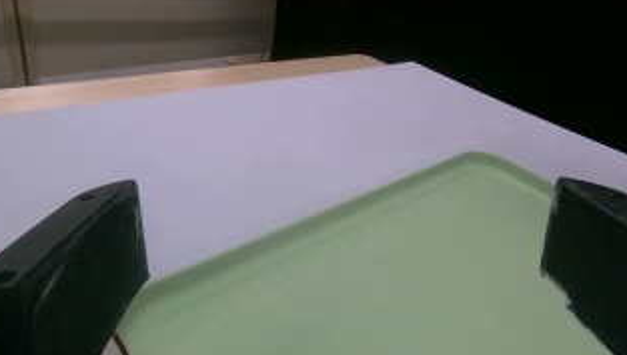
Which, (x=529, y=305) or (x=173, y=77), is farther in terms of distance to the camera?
(x=173, y=77)

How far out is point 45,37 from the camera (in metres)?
1.260

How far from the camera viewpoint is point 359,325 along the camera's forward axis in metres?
0.234

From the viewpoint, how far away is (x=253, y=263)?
0.256 meters

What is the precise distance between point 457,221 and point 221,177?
0.184 meters

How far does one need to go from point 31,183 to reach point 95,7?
1.258m

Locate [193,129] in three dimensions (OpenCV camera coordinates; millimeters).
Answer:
(-106, -42, 380)

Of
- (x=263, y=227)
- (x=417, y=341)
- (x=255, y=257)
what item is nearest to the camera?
(x=417, y=341)

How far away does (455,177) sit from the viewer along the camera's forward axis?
39.6cm

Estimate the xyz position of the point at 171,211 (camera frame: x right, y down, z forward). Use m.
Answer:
(-0.094, 0.022, 0.284)

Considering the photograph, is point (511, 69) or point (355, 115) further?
point (511, 69)

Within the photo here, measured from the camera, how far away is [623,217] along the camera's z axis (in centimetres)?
7.8

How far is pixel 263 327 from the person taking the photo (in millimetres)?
221

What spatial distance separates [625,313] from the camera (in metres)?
0.077

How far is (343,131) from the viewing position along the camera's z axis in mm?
436

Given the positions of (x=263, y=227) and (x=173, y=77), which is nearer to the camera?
(x=263, y=227)

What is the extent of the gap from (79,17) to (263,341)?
4.603 ft

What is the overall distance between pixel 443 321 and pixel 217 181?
0.180m

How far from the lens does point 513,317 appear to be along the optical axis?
26.3 centimetres

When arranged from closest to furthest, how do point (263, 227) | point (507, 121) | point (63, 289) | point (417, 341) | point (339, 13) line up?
point (63, 289) < point (417, 341) < point (263, 227) < point (507, 121) < point (339, 13)

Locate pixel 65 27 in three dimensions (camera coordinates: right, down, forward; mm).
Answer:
(-756, -457, 1284)

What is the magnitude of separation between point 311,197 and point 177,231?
0.343ft
